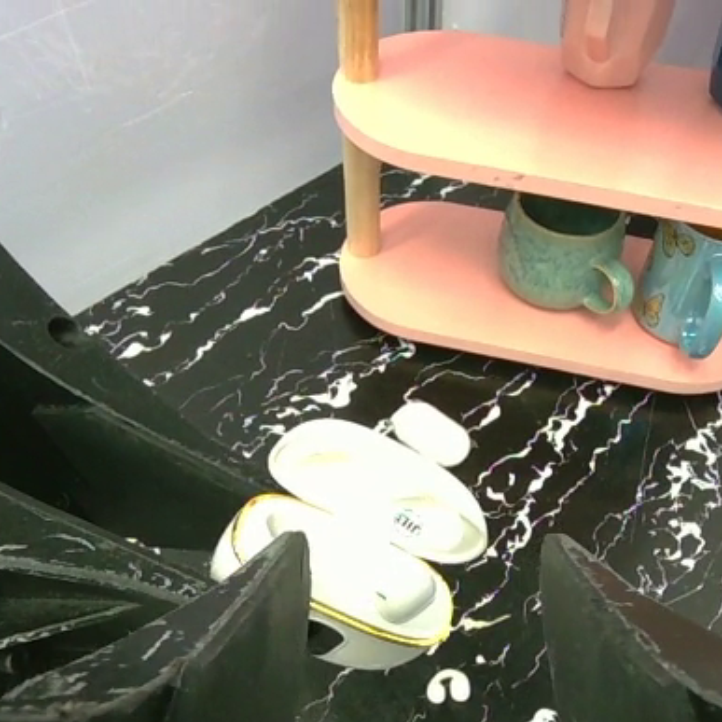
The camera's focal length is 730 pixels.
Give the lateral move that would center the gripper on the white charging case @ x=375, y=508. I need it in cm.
Left by 1.0 cm
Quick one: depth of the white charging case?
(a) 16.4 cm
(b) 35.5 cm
a
